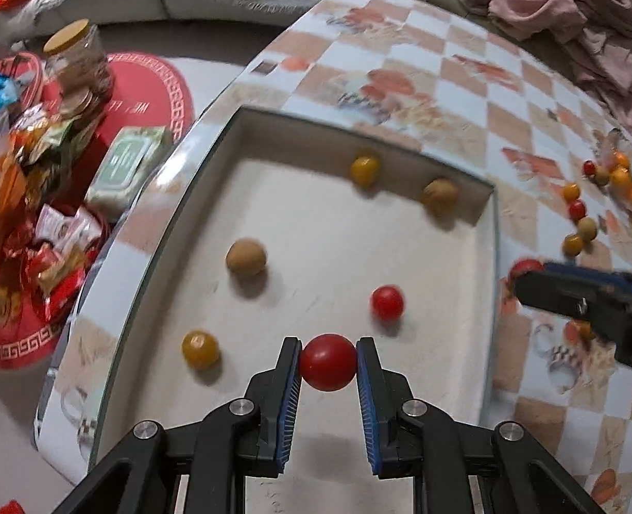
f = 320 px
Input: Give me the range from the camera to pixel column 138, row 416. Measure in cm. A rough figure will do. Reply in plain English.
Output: Pixel column 138, row 416 appears at a camera distance of 16 cm.
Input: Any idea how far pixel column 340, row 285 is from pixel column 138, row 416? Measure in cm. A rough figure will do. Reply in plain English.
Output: A straight line from pixel column 340, row 285 to pixel column 138, row 416 would be 16 cm long.
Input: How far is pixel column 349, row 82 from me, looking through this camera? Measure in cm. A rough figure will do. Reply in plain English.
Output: The camera sees pixel column 349, row 82 at a depth of 29 cm.
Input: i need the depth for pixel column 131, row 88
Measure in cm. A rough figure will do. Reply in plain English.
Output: The photo places pixel column 131, row 88 at a depth of 53 cm.
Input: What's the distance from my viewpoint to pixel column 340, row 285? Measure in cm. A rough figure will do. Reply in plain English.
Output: From the viewpoint of this photo, pixel column 340, row 285 is 20 cm away.
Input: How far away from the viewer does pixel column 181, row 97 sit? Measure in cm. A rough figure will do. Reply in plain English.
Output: The depth at pixel column 181, row 97 is 52 cm.
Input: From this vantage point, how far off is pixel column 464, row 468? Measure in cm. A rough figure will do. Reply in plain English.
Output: The camera sees pixel column 464, row 468 at a depth of 5 cm.
